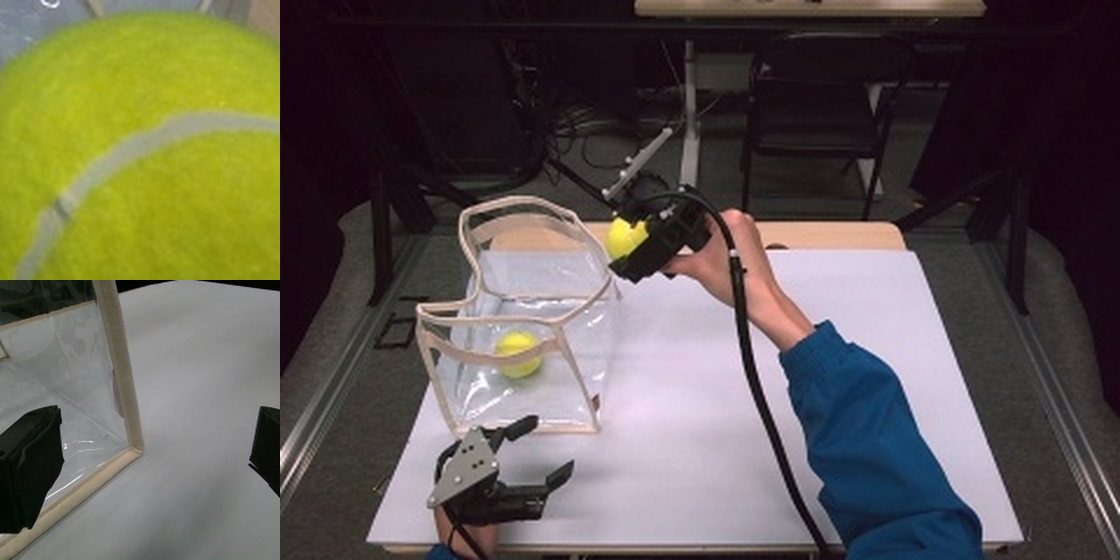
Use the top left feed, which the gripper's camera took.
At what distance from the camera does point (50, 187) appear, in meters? 0.057 meters
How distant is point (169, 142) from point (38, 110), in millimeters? 16 millimeters
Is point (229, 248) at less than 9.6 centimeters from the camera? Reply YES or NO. YES
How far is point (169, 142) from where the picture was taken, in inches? 2.3 inches
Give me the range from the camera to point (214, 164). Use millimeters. 59 millimeters
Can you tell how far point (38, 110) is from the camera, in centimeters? 6.3 centimeters
